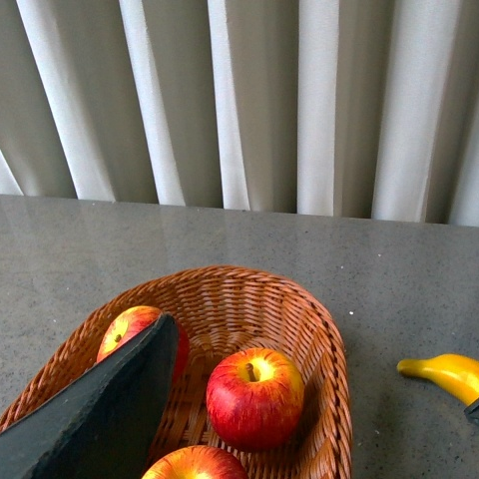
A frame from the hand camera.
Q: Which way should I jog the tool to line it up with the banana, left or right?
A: right
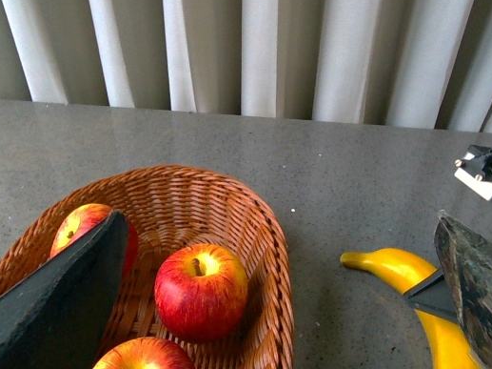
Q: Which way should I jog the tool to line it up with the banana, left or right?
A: right
